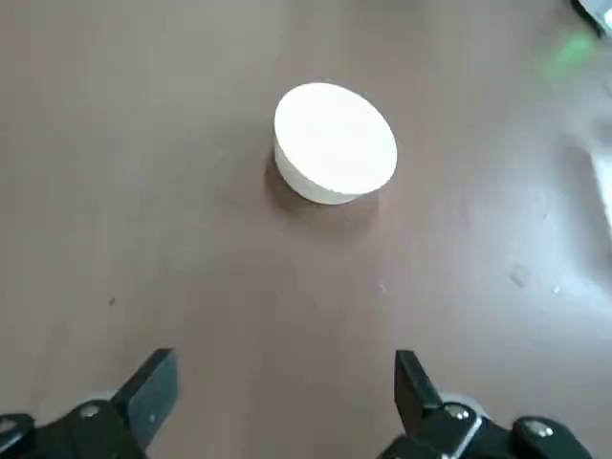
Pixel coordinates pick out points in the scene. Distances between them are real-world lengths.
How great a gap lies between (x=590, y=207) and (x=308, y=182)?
410 mm

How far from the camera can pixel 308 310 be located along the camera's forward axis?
305mm

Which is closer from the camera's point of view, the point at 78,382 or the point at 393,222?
the point at 78,382

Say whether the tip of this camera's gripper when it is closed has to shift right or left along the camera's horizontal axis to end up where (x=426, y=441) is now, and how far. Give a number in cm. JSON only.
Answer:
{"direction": "right", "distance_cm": 3.4}

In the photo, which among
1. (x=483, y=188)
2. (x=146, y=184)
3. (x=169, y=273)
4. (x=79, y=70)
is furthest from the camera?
(x=483, y=188)

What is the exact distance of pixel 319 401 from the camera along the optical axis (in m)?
0.280

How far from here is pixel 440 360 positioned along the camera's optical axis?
32.5 cm

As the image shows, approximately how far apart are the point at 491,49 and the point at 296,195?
1.426 feet

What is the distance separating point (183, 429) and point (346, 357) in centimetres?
13.0

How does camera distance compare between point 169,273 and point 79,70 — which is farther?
point 79,70

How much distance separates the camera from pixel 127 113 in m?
0.322

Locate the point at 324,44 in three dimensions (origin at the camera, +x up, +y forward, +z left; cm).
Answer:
(22.7, 44.1, -2.0)

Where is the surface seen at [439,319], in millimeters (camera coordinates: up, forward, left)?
(-78, 341, -121)

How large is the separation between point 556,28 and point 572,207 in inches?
15.62

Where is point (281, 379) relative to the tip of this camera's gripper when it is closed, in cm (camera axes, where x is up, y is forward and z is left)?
(-5.7, 12.1, 1.1)

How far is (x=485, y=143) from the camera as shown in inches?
18.23

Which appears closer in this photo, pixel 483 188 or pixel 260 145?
pixel 260 145

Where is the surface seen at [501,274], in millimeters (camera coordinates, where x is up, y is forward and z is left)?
(-42, 386, -203)

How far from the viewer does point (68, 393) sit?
0.233 metres

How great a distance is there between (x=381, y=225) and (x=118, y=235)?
231mm

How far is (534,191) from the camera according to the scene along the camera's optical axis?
457 millimetres

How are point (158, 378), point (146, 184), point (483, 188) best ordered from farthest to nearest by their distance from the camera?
point (483, 188) → point (146, 184) → point (158, 378)

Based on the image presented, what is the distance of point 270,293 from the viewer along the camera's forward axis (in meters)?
0.300

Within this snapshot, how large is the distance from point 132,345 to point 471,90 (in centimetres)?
50.2

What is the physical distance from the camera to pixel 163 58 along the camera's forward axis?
357mm

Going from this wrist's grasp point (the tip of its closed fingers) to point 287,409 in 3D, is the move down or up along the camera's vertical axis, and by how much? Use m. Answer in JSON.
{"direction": "down", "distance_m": 0.077}

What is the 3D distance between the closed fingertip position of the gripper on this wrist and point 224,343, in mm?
133
